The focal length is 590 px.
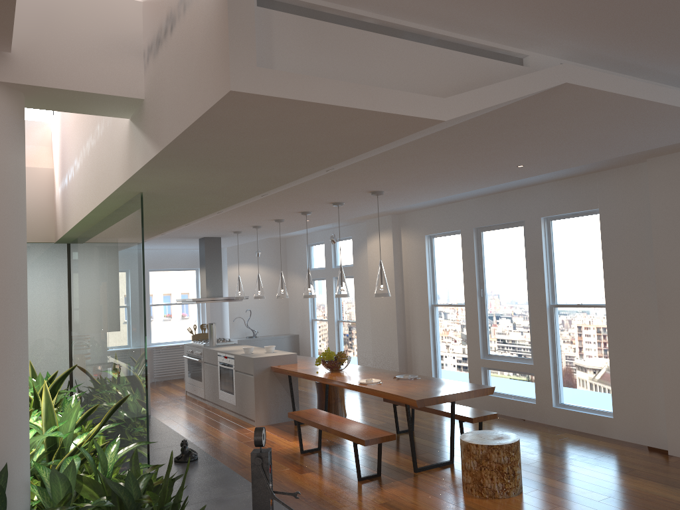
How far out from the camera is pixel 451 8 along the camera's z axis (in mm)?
2294

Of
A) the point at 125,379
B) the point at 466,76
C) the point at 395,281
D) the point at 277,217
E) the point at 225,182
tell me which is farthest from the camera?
the point at 395,281

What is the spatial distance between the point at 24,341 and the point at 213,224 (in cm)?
506

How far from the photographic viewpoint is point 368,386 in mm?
5498

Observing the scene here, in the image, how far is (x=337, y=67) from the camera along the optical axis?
2.20 metres

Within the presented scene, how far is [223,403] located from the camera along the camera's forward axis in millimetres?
8095

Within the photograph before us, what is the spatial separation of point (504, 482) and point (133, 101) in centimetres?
369

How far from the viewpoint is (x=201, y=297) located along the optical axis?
9.41m

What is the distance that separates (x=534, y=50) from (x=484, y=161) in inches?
65.1

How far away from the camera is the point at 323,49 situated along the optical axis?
217 cm

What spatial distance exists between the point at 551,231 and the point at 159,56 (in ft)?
17.2

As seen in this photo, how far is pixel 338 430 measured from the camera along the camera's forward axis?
5177 millimetres

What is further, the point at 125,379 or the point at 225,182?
the point at 125,379

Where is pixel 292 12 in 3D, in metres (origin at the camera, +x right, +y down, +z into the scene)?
(-0.17, -0.89, 2.16)

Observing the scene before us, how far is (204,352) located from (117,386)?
15.0 feet

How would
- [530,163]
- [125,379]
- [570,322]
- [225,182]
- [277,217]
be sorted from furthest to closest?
[277,217] > [570,322] > [530,163] > [125,379] > [225,182]

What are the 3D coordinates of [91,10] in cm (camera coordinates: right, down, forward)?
(-114, -113, 271)

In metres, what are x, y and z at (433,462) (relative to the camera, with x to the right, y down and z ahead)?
(0.86, 1.91, 5.41)

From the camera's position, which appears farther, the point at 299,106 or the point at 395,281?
the point at 395,281

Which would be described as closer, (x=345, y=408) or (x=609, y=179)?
(x=609, y=179)

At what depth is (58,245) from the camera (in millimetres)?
6550

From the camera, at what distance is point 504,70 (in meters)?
2.66

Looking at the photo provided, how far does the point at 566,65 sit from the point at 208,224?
18.6ft
